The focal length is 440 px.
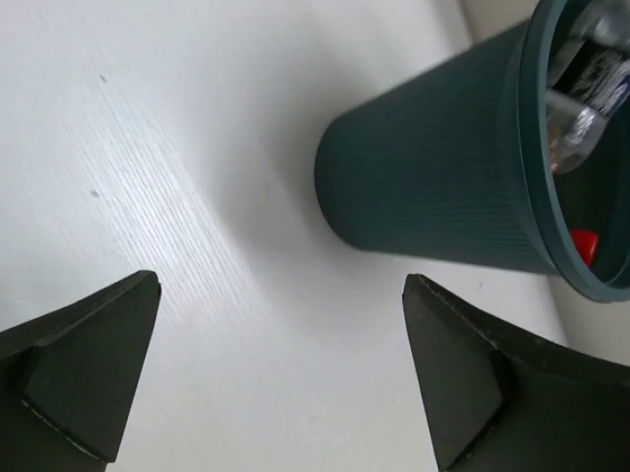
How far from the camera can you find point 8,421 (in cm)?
7.1

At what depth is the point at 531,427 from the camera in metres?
0.07

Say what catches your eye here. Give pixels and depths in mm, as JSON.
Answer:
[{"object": "bin", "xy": [438, 183], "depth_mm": 324}]

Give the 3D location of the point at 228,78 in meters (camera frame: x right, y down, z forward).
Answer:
(-0.079, -0.144, 0.398)

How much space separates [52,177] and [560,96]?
371 millimetres

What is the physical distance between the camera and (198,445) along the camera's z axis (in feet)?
1.23

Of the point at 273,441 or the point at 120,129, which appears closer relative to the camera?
the point at 120,129

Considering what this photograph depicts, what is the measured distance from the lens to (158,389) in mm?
354

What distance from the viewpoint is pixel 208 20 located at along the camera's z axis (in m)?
0.39

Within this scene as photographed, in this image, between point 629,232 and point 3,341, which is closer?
point 3,341

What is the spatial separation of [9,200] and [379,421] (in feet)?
1.40

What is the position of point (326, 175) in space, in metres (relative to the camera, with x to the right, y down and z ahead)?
(0.011, -0.060, 0.439)

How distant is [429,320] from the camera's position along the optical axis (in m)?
0.12

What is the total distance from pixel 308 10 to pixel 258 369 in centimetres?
36.5

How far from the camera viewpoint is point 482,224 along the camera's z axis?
12.23 inches

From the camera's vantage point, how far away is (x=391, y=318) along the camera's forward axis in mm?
522

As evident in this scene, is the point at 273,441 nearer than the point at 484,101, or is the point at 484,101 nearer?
the point at 484,101

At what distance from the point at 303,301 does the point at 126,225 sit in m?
0.19
